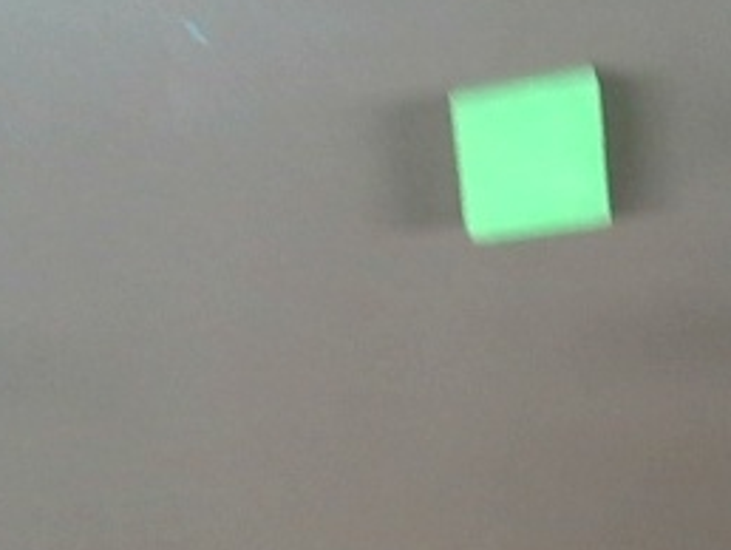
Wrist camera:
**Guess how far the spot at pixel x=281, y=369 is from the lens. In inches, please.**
Roughly 21.7 in

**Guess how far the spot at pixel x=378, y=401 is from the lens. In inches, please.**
Roughly 21.6 in

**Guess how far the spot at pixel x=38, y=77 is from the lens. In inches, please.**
Roughly 20.8 in

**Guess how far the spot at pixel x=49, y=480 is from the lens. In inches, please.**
Roughly 22.9 in

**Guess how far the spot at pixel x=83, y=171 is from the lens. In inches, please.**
Roughly 21.2 in

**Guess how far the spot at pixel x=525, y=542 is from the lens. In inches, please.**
Roughly 22.0 in

